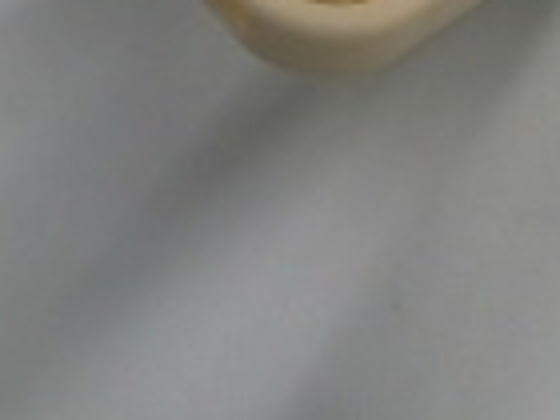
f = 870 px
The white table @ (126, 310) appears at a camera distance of 19 centimetres.
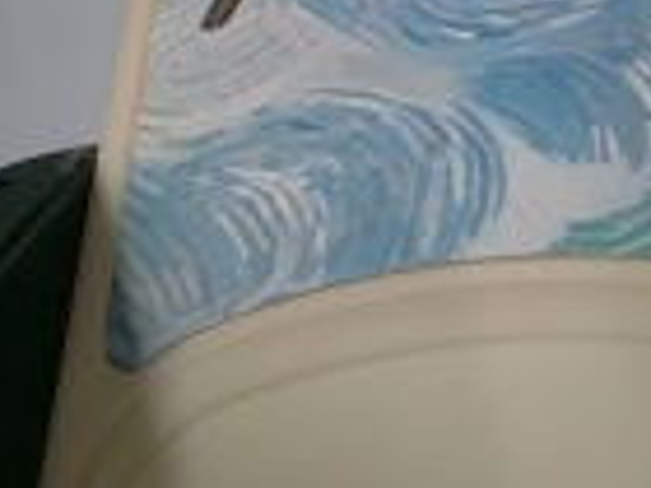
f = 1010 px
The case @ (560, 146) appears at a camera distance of 7 centimetres.
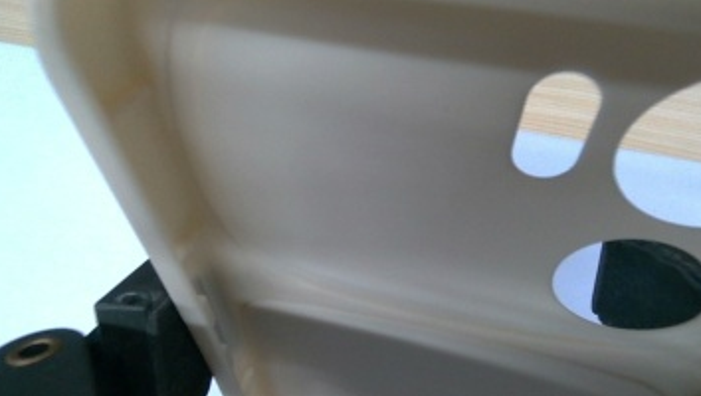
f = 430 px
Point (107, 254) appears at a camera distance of 24 centimetres.
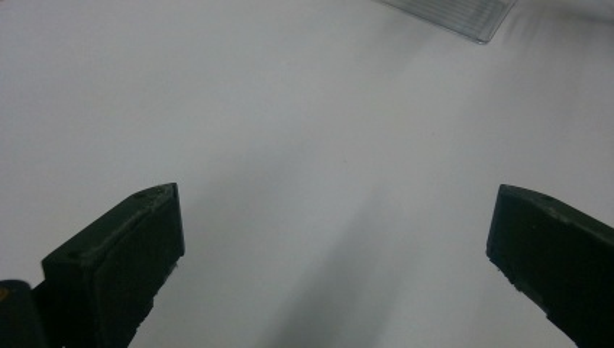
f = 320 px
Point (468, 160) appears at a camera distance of 22 centimetres.
